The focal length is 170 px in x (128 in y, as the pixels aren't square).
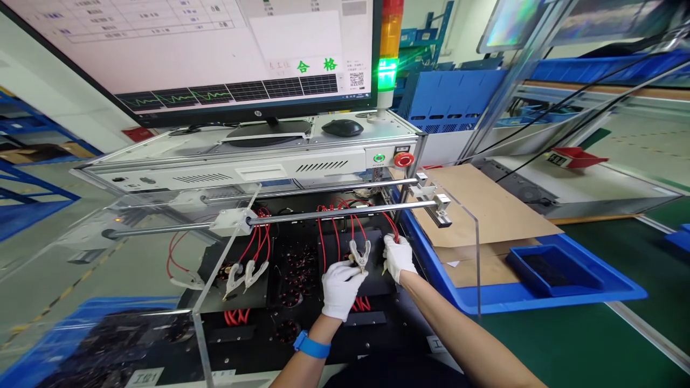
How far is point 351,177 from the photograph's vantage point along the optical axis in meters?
0.960

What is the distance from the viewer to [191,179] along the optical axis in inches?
13.83

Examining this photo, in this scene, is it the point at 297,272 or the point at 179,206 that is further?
the point at 297,272

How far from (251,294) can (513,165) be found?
1153mm

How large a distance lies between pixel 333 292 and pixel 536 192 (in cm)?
82.8

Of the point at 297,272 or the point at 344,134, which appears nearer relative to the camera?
the point at 344,134

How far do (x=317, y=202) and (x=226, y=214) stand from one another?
1.608 ft

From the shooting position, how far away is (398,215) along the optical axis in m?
0.594

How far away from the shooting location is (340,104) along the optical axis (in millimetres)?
357

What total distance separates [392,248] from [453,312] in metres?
0.160

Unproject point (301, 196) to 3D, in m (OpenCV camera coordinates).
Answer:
(-0.225, -0.005, 0.812)

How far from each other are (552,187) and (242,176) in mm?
971

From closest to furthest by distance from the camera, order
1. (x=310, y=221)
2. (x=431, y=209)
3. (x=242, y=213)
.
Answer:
1. (x=242, y=213)
2. (x=431, y=209)
3. (x=310, y=221)

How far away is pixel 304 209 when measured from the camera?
2.475 ft

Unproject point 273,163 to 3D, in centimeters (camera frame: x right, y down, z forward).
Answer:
(-14.6, -8.9, 33.1)

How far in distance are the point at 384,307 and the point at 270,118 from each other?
67.7 cm

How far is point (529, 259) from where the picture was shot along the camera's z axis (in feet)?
1.550

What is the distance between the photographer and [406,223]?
579 mm

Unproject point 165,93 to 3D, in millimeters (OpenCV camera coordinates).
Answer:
(-345, -261, 320)

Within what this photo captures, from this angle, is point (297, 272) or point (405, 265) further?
point (297, 272)

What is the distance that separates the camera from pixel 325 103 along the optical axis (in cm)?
35.7

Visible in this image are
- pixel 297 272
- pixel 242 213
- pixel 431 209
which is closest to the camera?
pixel 242 213

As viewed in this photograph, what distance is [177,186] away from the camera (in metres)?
0.363
